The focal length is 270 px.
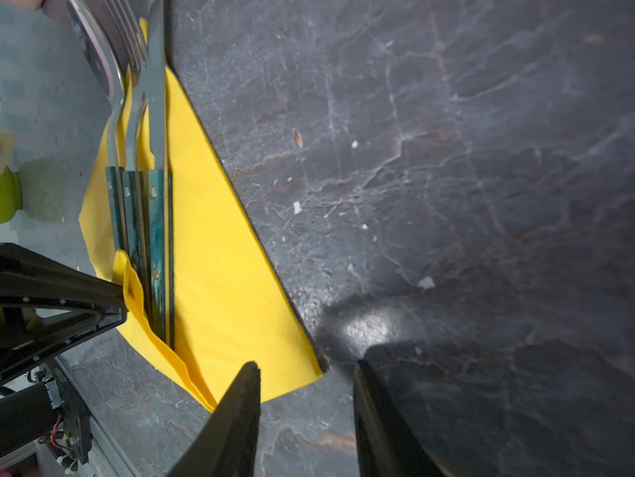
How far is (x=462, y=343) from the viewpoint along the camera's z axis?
8.0 centimetres

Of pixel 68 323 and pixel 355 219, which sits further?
pixel 68 323

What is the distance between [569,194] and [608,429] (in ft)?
0.17

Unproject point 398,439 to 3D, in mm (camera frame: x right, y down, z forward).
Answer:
(19, 43, 64)

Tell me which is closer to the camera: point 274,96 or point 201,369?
point 274,96

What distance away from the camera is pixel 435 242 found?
0.08 meters

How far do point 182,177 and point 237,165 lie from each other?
4.3cm

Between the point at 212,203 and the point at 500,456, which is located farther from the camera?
the point at 212,203

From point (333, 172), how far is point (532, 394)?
8.1 centimetres

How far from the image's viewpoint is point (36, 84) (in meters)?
0.29

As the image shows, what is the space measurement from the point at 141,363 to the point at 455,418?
0.22m

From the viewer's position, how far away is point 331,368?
4.20 inches

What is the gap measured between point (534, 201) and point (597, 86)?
24mm

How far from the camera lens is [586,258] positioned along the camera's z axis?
0.208 feet

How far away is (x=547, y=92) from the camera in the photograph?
6.3cm

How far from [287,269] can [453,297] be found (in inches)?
2.42

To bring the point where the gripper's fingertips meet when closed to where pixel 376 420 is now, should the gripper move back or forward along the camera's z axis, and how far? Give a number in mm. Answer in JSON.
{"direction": "back", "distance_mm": 26}

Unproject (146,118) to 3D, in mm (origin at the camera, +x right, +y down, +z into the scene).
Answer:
(-102, -67, 152)

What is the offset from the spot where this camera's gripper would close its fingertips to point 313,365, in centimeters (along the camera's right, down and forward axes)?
(0.3, 0.1, 1.4)

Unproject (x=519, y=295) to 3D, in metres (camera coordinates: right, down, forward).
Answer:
(0.051, 0.013, 0.071)

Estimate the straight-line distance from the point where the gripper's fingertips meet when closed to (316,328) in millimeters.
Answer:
19

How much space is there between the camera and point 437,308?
0.270 ft

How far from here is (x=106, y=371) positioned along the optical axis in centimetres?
25.9

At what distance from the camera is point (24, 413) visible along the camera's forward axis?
31.7 cm

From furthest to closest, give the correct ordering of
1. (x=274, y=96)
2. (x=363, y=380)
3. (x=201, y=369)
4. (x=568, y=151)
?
(x=201, y=369), (x=274, y=96), (x=363, y=380), (x=568, y=151)

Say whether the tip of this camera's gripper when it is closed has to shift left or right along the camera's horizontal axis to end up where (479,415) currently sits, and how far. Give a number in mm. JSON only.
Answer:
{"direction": "right", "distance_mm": 51}

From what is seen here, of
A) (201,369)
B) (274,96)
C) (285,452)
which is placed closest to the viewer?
(274,96)
